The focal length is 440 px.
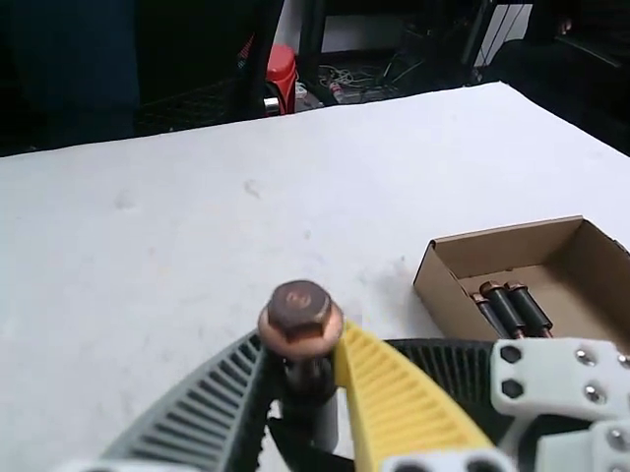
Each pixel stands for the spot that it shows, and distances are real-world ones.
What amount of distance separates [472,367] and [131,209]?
418 millimetres

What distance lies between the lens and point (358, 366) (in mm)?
103

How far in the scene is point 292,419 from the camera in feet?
0.451

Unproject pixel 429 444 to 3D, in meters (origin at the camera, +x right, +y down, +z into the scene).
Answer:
(0.020, 0.037, 0.079)

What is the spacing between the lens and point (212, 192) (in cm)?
49.6

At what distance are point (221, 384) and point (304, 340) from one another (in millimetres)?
25

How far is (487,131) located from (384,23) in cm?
200.9

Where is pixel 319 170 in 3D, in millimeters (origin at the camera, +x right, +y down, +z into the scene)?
(3, -83, 545)

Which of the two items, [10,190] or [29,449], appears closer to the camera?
[29,449]

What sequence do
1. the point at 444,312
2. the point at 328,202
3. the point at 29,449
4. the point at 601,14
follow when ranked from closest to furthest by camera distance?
the point at 29,449, the point at 444,312, the point at 328,202, the point at 601,14

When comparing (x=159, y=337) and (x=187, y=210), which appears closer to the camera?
(x=159, y=337)

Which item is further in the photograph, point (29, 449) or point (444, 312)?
point (444, 312)

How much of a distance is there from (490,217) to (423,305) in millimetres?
179

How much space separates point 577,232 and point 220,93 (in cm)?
62.2

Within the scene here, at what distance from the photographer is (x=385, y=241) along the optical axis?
1.524 ft

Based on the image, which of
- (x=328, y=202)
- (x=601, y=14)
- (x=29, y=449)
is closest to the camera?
(x=29, y=449)

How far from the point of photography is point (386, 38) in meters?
2.461

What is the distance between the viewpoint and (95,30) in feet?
1.900

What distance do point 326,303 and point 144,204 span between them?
1.342ft

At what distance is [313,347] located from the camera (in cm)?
11.3

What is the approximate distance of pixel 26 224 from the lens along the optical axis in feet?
1.444

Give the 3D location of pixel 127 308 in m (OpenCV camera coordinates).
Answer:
(-0.159, 0.059, 0.374)

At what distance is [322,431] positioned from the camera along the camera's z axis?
0.463 feet
